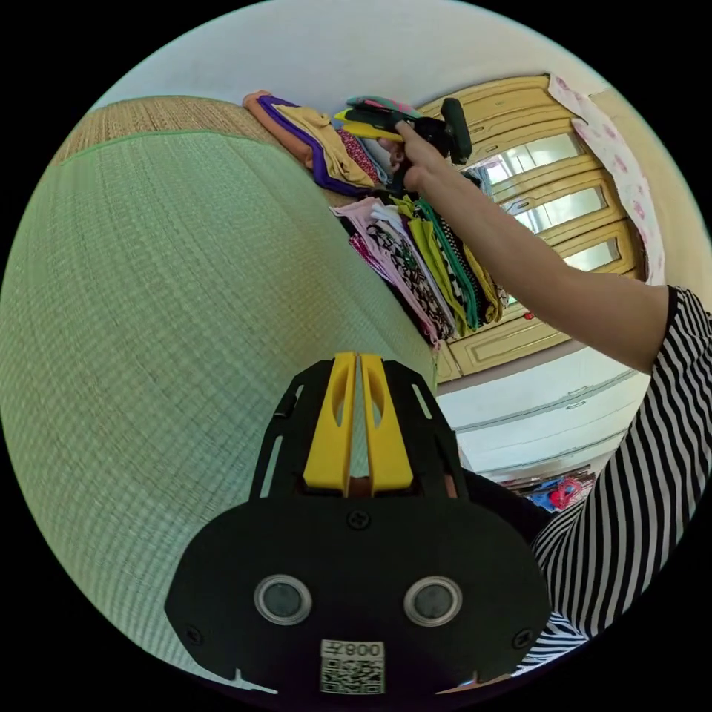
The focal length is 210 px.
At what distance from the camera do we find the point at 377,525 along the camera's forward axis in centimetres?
4.6

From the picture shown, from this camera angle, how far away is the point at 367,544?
42mm

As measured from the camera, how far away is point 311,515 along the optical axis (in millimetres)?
48

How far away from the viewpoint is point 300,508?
50 mm

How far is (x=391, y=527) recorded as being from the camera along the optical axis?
0.046 meters

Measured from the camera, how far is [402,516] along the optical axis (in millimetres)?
48
